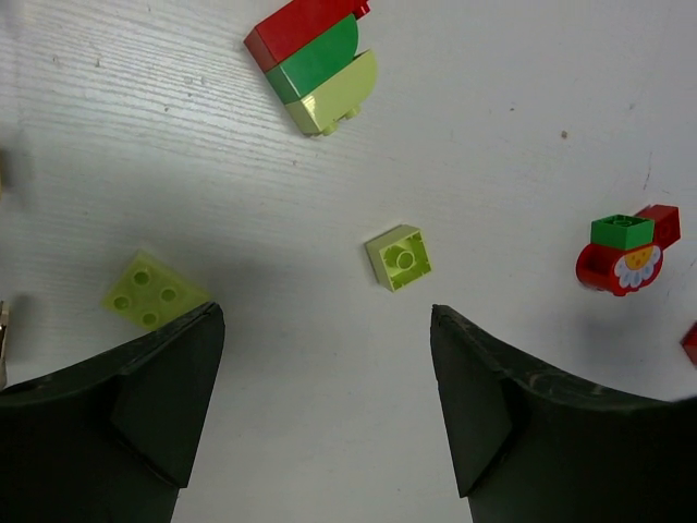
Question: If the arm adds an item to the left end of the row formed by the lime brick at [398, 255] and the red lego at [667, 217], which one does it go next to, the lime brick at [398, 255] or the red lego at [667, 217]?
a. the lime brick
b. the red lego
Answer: a. the lime brick

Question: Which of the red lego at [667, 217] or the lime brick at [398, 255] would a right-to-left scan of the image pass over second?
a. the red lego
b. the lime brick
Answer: b. the lime brick

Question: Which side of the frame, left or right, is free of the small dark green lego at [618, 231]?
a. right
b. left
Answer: b. left

